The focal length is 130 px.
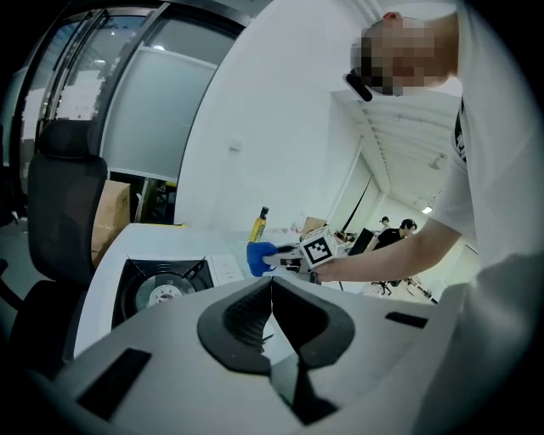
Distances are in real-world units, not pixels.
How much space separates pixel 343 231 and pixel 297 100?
339.5 centimetres

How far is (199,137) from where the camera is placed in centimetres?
80.3

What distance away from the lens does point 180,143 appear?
3.191ft

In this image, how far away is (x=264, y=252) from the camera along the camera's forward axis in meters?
0.357

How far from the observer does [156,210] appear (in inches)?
61.88

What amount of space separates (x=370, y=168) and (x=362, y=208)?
1.324 meters

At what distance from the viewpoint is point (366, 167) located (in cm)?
264.0

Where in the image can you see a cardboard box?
(111, 209)

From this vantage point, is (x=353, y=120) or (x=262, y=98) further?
(x=353, y=120)

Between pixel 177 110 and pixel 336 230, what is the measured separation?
3545mm

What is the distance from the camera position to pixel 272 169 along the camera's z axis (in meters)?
1.251

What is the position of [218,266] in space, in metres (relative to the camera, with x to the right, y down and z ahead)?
(-0.142, 0.138, 0.325)

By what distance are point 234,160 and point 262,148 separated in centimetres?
28.6

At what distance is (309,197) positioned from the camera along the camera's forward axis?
173.7 cm

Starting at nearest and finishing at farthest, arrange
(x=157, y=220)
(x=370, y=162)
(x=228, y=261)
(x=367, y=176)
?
(x=228, y=261)
(x=157, y=220)
(x=370, y=162)
(x=367, y=176)

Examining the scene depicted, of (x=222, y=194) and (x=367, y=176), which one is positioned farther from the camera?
(x=367, y=176)

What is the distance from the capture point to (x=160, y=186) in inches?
58.70

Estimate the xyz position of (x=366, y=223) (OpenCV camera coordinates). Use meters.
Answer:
(3.769, 0.272, 4.336)
